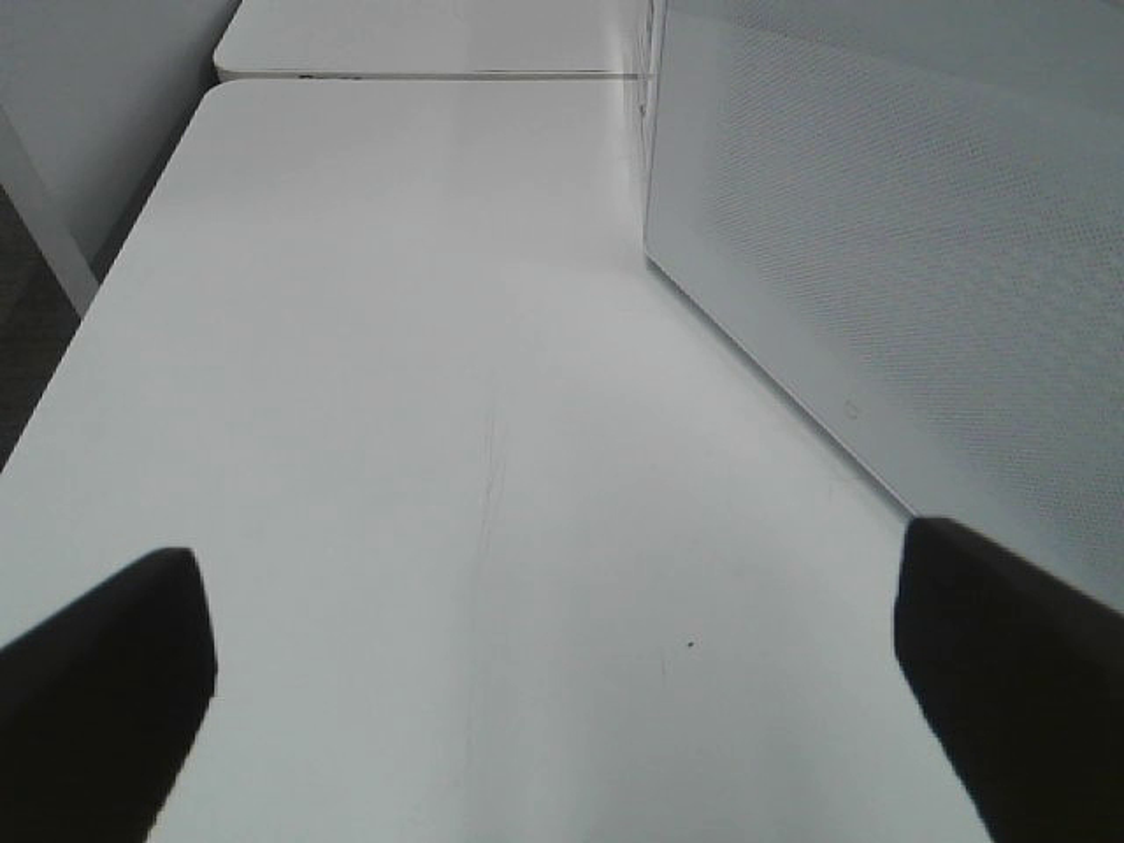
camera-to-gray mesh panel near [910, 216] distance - 0.343 m
